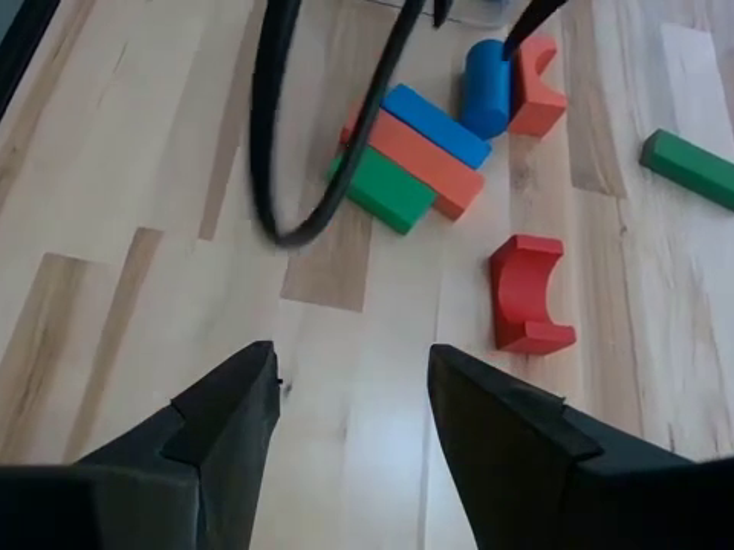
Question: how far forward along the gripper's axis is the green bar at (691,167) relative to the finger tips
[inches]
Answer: roughly 9.4 in

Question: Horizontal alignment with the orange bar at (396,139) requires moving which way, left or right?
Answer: right

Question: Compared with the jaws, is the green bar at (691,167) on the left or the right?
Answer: right

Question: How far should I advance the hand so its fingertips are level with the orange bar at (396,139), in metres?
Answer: roughly 0.221 m

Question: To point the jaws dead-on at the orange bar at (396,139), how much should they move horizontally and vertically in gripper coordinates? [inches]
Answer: right: 1.7 in and up: 1.1 in

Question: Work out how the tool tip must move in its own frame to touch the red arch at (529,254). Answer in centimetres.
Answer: right: 11.2 cm, down: 2.9 cm and forward: 16.5 cm

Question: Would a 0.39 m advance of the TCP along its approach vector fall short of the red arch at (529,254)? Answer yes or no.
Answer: no

